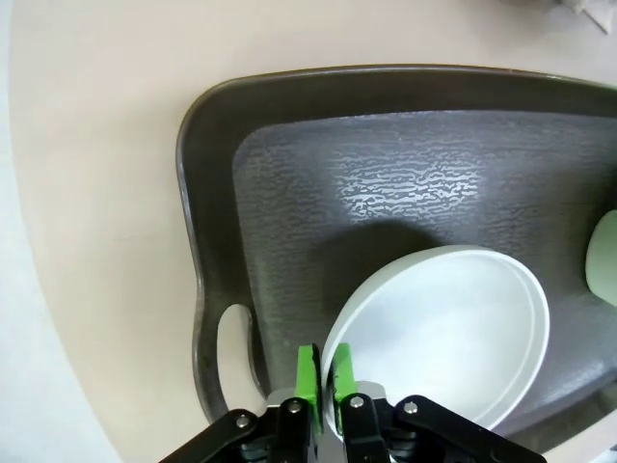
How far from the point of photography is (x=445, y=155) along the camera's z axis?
17.4 cm

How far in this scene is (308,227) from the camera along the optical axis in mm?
175

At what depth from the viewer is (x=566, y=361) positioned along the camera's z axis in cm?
23.5

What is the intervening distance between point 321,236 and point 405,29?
12.2 centimetres

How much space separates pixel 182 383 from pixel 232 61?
180 millimetres

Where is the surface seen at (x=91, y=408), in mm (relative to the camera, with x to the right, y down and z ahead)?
(-144, 115, 188)

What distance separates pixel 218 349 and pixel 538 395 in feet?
0.90

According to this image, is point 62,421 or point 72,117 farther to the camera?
point 62,421

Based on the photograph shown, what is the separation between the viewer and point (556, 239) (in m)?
0.20

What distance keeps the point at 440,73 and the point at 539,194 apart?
0.337 ft

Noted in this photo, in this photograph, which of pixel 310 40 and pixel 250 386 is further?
pixel 250 386

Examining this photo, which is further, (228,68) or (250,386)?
(250,386)

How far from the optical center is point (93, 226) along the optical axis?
6.36 inches

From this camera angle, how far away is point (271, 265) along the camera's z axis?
6.97 inches

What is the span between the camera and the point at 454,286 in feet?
0.53

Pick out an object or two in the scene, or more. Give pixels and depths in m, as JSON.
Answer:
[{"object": "tray", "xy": [289, 184], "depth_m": 0.169}]

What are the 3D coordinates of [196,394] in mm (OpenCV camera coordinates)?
(-64, 94, 191)

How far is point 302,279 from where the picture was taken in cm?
18.1
